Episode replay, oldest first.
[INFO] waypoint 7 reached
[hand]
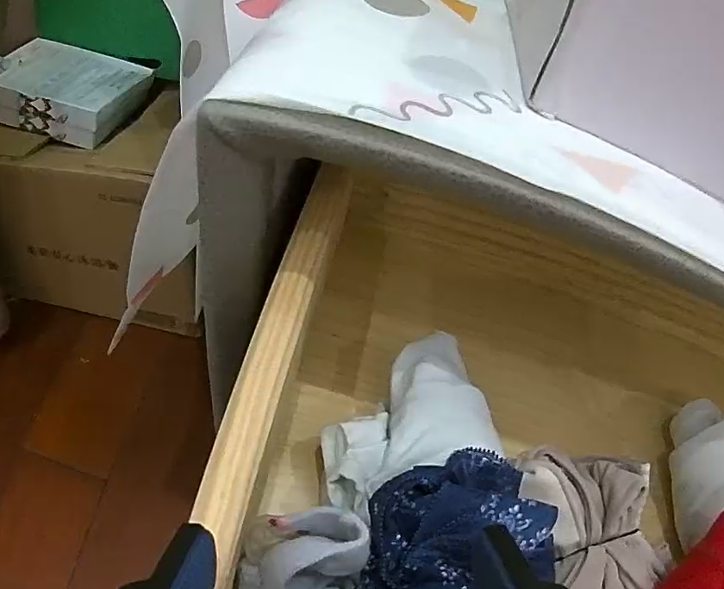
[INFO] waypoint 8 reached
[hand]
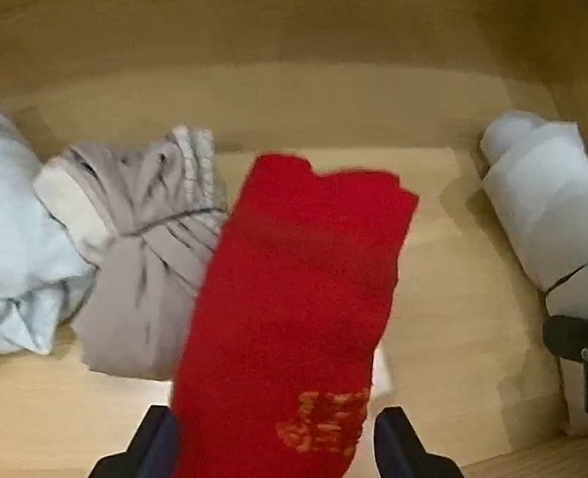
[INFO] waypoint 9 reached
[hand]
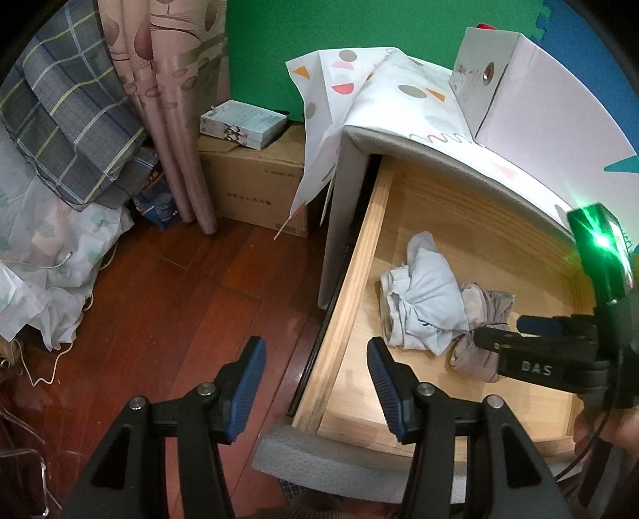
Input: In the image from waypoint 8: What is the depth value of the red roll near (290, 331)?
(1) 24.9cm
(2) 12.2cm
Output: (2) 12.2cm
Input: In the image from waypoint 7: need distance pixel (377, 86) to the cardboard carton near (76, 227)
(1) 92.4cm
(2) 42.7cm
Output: (2) 42.7cm
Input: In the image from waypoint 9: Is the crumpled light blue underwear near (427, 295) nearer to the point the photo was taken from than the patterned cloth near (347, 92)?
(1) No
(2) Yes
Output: (2) Yes
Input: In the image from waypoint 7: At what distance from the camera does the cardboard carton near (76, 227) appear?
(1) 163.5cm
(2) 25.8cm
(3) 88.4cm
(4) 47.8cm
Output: (4) 47.8cm
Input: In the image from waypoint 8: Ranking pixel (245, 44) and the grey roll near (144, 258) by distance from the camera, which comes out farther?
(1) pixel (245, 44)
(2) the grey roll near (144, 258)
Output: (1) pixel (245, 44)
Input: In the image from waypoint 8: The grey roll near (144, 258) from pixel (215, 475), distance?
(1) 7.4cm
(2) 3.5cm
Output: (1) 7.4cm
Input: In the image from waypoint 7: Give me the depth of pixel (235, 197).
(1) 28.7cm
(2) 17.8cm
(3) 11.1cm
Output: (2) 17.8cm
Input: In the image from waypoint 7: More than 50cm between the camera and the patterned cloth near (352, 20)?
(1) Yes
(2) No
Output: (2) No
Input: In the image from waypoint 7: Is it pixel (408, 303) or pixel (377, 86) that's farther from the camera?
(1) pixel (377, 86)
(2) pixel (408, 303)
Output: (2) pixel (408, 303)
